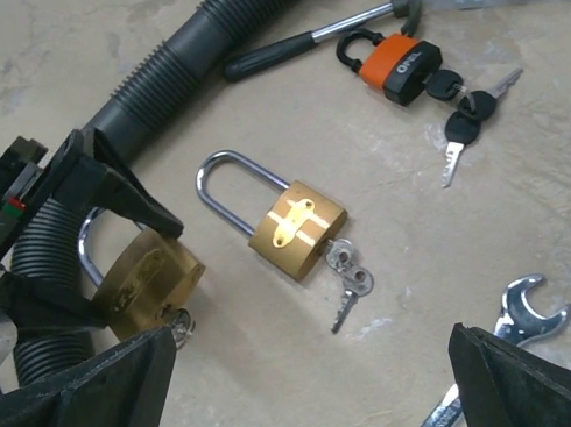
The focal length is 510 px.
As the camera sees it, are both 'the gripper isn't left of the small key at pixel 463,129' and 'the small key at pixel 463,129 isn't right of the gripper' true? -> No
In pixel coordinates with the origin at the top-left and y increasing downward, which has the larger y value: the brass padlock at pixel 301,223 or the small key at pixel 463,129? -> The brass padlock
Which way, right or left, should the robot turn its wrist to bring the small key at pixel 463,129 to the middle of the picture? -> Right
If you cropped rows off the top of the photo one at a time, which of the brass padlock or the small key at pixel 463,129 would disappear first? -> The small key
